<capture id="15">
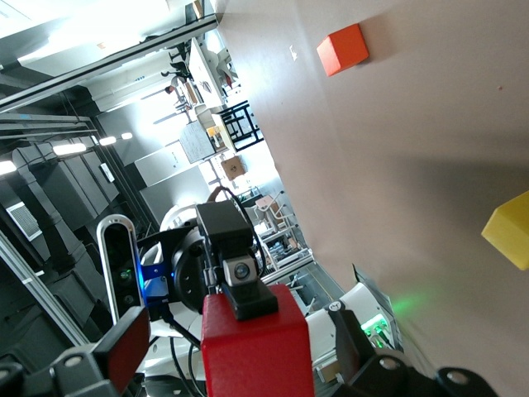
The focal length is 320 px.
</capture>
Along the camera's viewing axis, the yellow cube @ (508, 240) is 300 millimetres out.
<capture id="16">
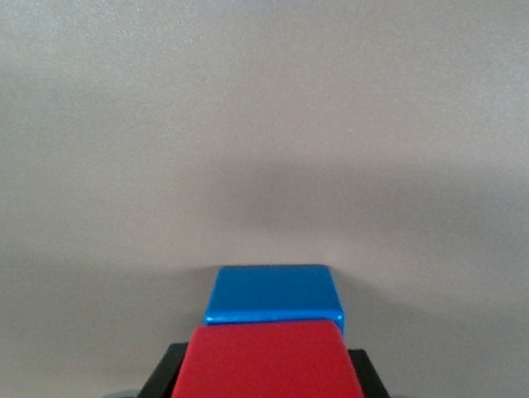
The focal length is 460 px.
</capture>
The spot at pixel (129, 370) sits 216 millimetres from the camera.
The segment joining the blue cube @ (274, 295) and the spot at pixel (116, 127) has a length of 94 millimetres.
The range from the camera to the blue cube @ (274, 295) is 173 millimetres.
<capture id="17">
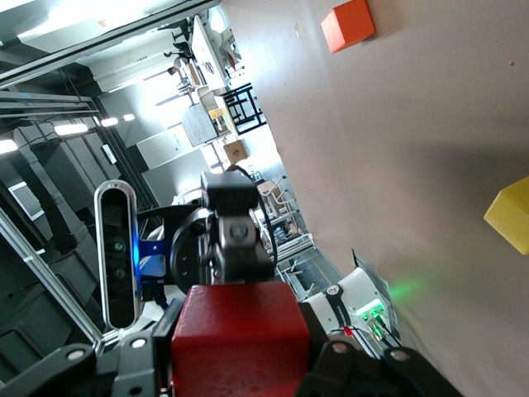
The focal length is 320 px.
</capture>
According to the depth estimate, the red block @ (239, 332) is 120 millimetres from the camera.
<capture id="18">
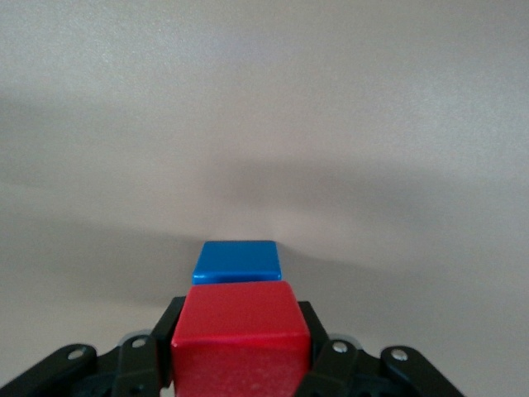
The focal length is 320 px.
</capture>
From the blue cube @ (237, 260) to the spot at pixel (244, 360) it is 70 millimetres.
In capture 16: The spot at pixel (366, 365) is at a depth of 138 millimetres.
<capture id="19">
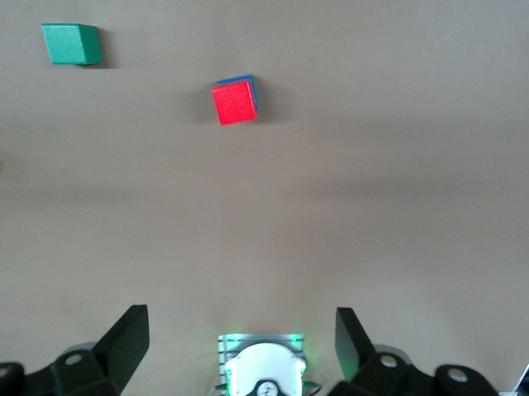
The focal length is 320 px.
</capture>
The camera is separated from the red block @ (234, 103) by 428 millimetres.
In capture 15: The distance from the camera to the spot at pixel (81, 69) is 1162 millimetres.
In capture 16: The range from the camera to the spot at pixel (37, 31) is 186 millimetres.
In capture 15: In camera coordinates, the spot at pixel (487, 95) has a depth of 310 millimetres.
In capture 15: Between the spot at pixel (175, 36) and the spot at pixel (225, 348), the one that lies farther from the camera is the spot at pixel (175, 36).
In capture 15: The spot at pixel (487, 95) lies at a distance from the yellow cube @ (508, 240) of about 142 millimetres.
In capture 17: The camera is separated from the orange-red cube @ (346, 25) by 430 millimetres.
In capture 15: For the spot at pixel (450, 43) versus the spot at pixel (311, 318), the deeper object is the spot at pixel (311, 318).
